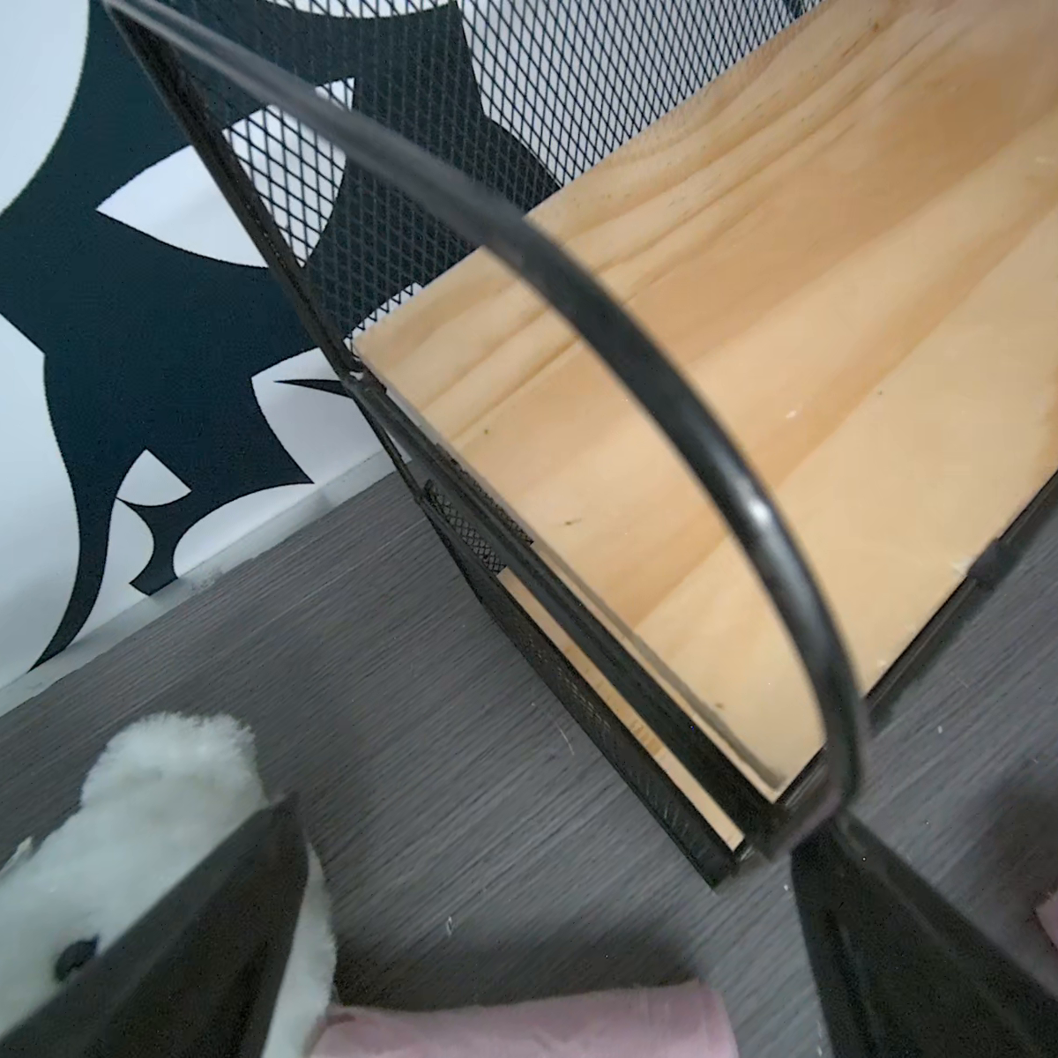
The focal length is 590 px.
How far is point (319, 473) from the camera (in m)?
0.380
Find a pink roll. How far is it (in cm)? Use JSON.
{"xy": [647, 1023], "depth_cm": 18.7}
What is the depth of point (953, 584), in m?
0.112
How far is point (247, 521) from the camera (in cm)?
37.0
